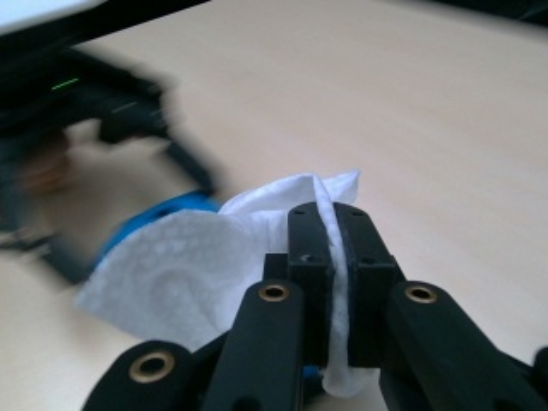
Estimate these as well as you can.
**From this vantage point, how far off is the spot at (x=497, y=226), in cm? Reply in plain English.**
The spot at (x=497, y=226) appears at a camera distance of 20.6 centimetres.

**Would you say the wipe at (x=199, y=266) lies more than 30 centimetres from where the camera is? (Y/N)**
N

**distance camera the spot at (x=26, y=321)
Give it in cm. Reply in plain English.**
In camera coordinates, the spot at (x=26, y=321) has a depth of 19.5 centimetres.

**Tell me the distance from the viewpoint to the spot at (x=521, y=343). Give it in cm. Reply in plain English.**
In camera coordinates, the spot at (x=521, y=343) has a depth of 16.0 centimetres.

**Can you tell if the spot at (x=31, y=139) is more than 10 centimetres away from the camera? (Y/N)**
Y

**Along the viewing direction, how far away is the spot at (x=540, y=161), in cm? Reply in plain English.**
As far as I can tell, the spot at (x=540, y=161) is 24.0 centimetres from the camera.

